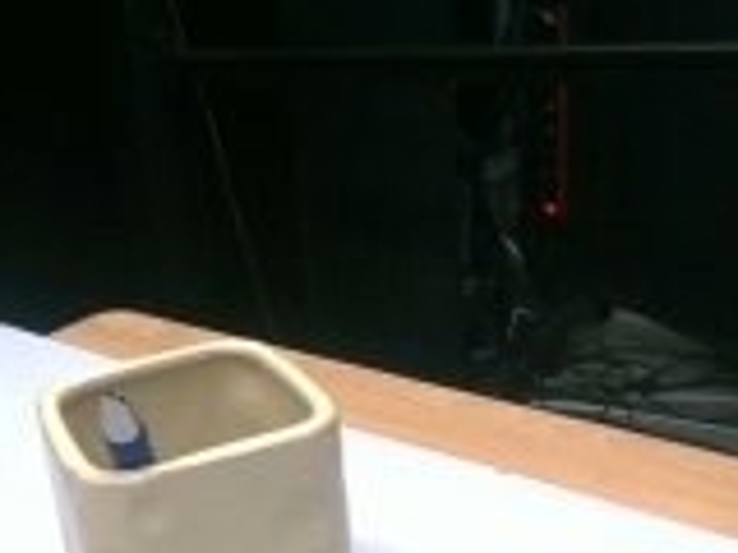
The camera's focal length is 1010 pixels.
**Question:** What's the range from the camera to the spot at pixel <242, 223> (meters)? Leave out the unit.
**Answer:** 1.601

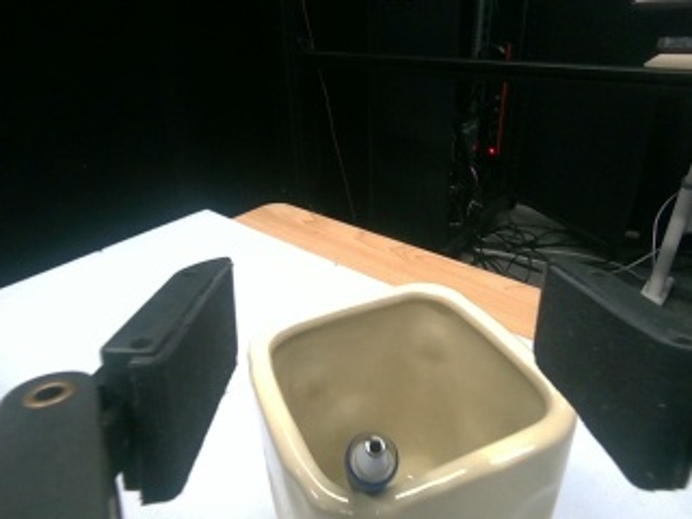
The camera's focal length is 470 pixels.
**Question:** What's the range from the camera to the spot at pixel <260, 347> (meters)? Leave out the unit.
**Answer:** 0.151

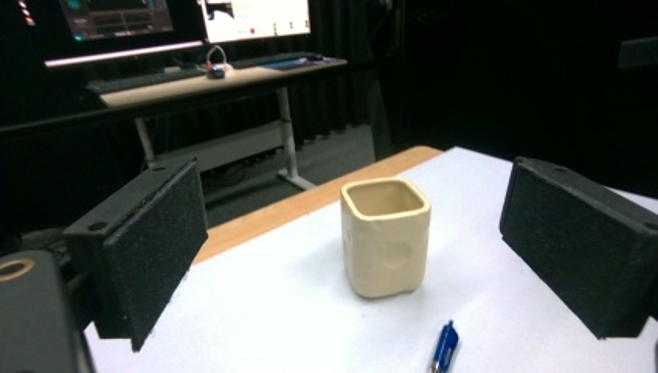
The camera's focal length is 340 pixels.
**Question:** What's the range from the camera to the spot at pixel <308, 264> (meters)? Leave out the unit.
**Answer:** 0.432

